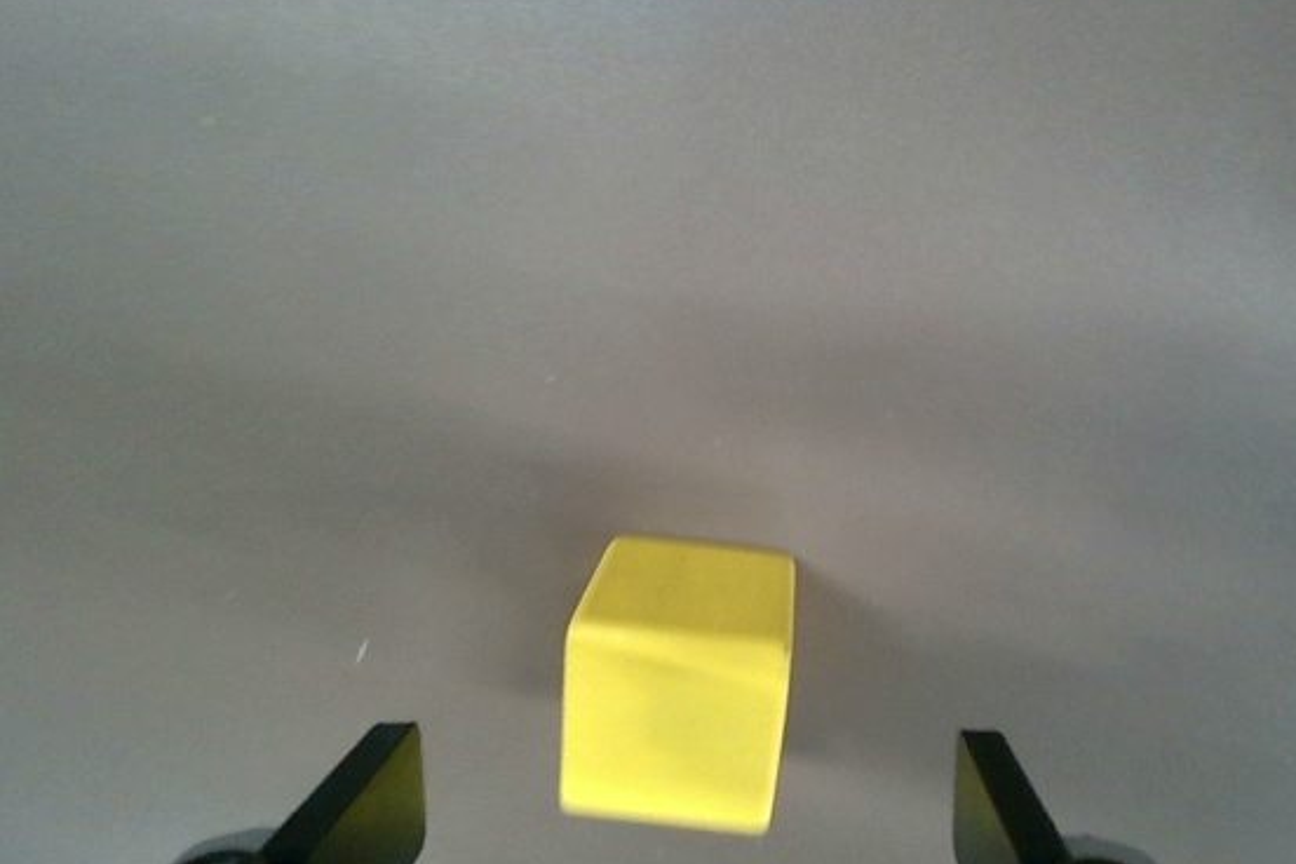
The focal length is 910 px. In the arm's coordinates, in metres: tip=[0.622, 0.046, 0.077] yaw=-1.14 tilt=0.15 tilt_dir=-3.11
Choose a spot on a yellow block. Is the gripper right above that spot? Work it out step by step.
Yellow block: pixel (682, 630)
Going straight down, the gripper lands at: (716, 648)
Offset right in the picture: about -0.007 m
Offset up in the picture: about 0.003 m
Picture right, in the arm's axes = (cos(yaw), sin(yaw)) = (cos(-1.14), sin(-1.14)) = (0.418, -0.909)
Picture up, in the arm's axes = (-sin(yaw), cos(yaw)) = (0.909, 0.418)
Move = offset right * picture right + offset up * picture up = -0.007 * (0.418, -0.909) + 0.003 * (0.909, 0.418) = (0.000, 0.008) m
Target = tip + move = (0.622, 0.046) + (0.000, 0.008) = (0.622, 0.054) m
Length of the move = sqrt(0.000^2 + 0.008^2) = 0.008 m
Lined up (within 0.02 m)? 0.008 < 0.02, so yes
